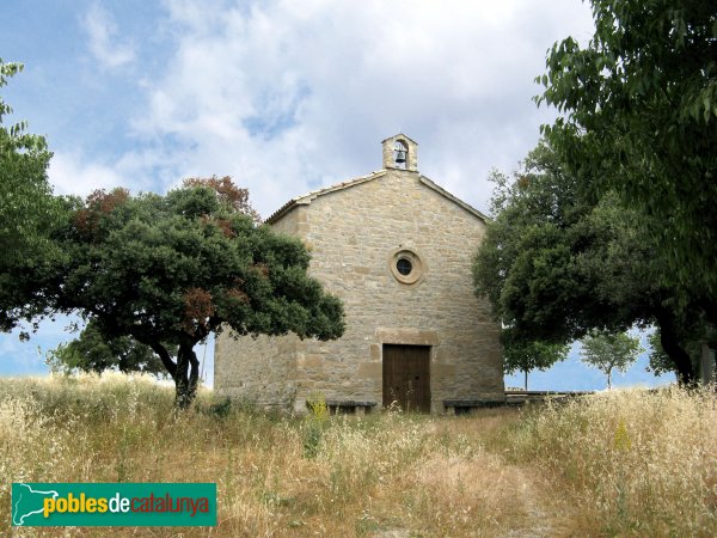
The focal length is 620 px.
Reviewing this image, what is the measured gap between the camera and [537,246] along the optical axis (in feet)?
59.8

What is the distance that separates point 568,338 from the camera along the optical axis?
20.1 meters

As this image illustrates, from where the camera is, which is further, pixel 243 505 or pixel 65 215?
pixel 65 215

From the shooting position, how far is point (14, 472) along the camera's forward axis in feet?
20.8

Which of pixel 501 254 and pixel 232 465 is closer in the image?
pixel 232 465

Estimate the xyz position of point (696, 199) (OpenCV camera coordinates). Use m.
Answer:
(3.75, -0.78, 6.88)

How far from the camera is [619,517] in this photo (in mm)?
5980

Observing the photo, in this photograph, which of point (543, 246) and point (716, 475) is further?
point (543, 246)

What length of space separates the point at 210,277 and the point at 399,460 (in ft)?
20.3

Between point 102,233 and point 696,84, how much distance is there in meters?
11.1

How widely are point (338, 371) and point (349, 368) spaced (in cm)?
40

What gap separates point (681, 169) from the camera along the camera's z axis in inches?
264

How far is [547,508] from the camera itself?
7.09m

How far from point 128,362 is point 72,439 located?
24.9 metres

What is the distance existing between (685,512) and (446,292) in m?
16.4

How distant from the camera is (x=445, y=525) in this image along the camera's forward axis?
20.3 feet

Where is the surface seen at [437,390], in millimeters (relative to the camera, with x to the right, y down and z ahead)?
(2745, 4190, 21391)

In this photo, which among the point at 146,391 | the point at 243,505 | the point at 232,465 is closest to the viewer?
the point at 243,505

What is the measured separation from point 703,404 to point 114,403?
10.3 m

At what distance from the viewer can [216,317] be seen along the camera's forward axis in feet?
43.8

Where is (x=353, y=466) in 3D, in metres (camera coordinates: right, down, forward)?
(-0.07, 2.47, 7.73)

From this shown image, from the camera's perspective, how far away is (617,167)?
24.2 ft

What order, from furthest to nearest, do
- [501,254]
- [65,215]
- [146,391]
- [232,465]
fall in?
[501,254], [146,391], [65,215], [232,465]
